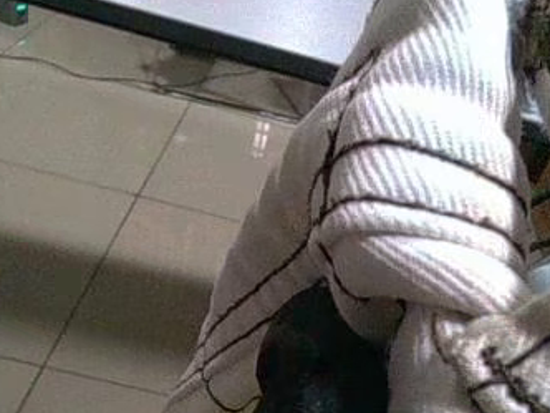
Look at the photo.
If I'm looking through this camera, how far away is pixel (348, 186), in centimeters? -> 6.5 centimeters
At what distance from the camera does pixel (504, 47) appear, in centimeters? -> 7.4 centimeters
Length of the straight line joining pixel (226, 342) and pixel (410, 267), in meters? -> 0.062 meters
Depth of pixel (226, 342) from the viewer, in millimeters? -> 115 millimeters
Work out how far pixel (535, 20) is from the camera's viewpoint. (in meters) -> 0.079 meters
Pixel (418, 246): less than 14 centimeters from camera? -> yes
